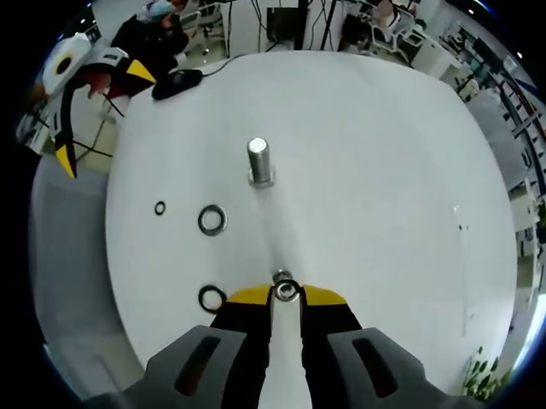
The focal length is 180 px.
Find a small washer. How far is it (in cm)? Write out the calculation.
Location: (215, 209)
Edge pixels: (212, 204), (212, 235)
Apparent size = 235 − 204 = 31 px
Physical size ≈ 3.5 cm
Depth = focal length × physical size / apparent size = 180 × 3.5 / 31 = 20.3 cm
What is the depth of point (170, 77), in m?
0.227
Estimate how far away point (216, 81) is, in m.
0.259
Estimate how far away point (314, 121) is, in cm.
23.5
